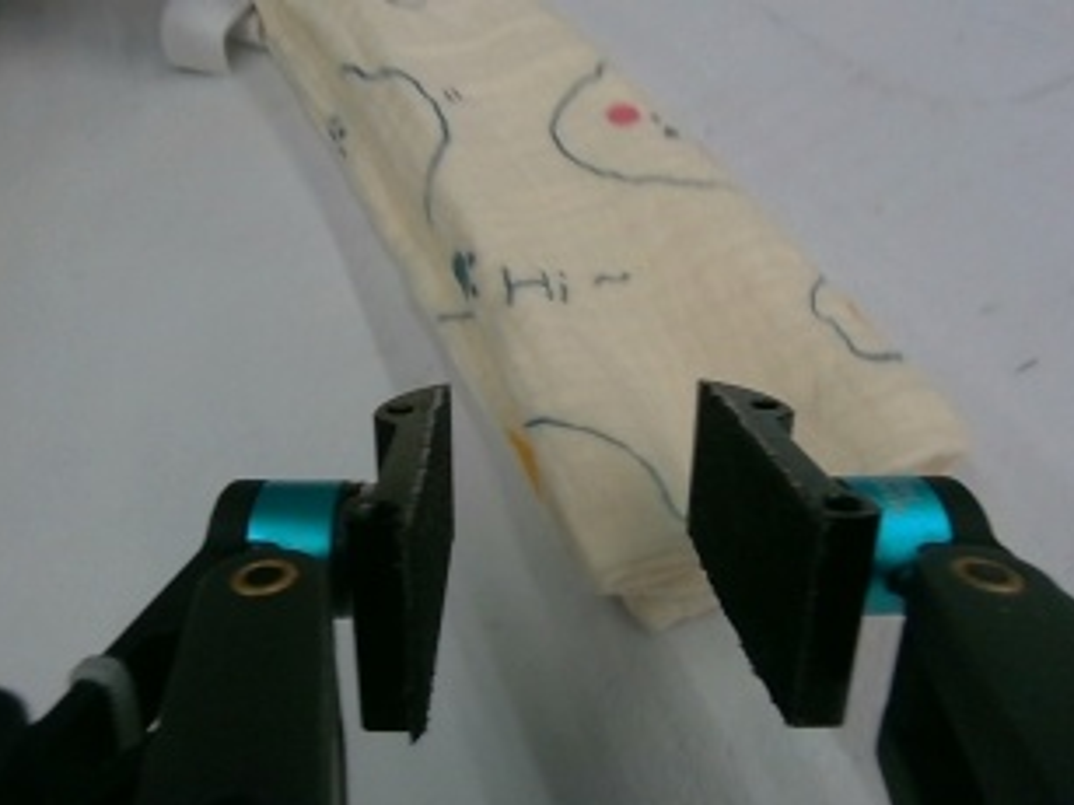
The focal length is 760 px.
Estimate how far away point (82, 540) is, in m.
0.17
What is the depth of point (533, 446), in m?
0.14
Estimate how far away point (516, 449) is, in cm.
15.3
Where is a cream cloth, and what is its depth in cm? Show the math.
Location: (540, 264)
Edge pixels: (442, 336), (713, 163)
Span in pixels = √((713 − 442)² + (336 − 163)²) = 322 px
Real span ≈ 7.5 cm
Distance from the camera = focal length × real span / span in pixels = 760 × 7.5 / 322 = 17.7 cm
